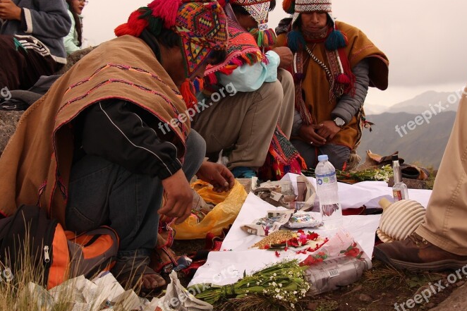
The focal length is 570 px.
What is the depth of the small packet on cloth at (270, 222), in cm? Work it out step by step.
Endpoints: (248, 234), (292, 210)
True size ≈ 31.7 cm
Apparent size = √((292 - 248)² + (234 - 210)²) = 50 px
Distance = focal length × true size / apparent size = 570 × 31.7 / 50 = 361.4 cm
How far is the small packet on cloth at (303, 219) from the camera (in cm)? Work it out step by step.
Endpoints: (285, 225), (322, 223)
True size ≈ 23.2 cm
Apparent size = √((322 - 285)² + (225 - 223)²) = 37 px
Distance = focal length × true size / apparent size = 570 × 23.2 / 37 = 357.4 cm
